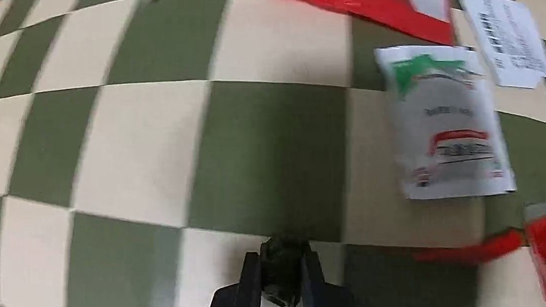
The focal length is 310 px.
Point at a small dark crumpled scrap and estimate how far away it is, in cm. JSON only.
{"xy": [283, 278], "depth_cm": 11.5}
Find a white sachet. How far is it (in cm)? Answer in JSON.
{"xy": [443, 128], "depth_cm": 15.7}
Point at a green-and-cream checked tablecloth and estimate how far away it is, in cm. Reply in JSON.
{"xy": [136, 147], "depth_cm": 16.0}
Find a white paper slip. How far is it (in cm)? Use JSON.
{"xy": [509, 38], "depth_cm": 17.6}
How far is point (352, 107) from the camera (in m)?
0.164
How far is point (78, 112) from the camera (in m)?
0.167
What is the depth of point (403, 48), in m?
0.172
